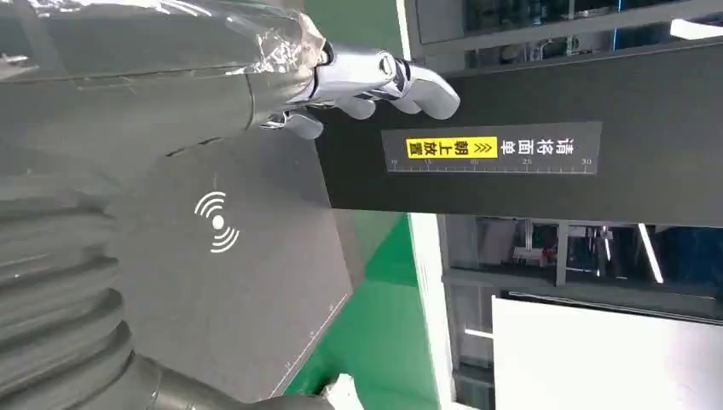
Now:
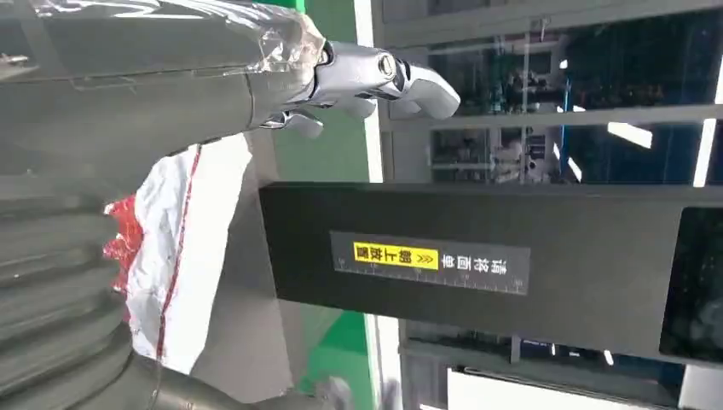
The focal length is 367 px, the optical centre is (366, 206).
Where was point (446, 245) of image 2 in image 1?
[505, 130]
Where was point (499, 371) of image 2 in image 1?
[544, 294]
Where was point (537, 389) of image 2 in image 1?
[583, 309]
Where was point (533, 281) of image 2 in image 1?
[605, 158]
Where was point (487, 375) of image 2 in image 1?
[532, 298]
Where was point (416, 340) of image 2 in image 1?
[459, 269]
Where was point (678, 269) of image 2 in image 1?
out of view
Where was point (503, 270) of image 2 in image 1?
[570, 149]
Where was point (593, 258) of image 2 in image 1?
[677, 123]
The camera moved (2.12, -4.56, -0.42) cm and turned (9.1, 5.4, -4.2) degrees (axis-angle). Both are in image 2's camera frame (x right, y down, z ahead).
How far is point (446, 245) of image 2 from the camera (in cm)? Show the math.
In image 1: (505, 130)
Lens distortion: small
With the camera's turn undone = (505, 130) rotated by (-9.1, -5.4, 4.2) degrees = (467, 199)
Shift in y = 199 - 245 = -46 px
Pixels from centre = 199 - 206 = -7 px
Depth = (focal length · move down - pixels from centre · move ahead) / shift = (367 · (-4.56) - (-7) · (-0.42)) / (-46) = (-1673.52 - 2.94) / (-46) = -1676.46 / (-46) = 36.4 cm
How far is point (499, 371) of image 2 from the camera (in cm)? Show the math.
In image 1: (544, 294)
Lens distortion: small
With the camera's turn undone = (544, 294) rotated by (-9.1, -5.4, 4.2) degrees = (502, 366)
Shift in y = 366 - 371 = -5 px, too small to triangulate
Depth ≈ 266.8 cm
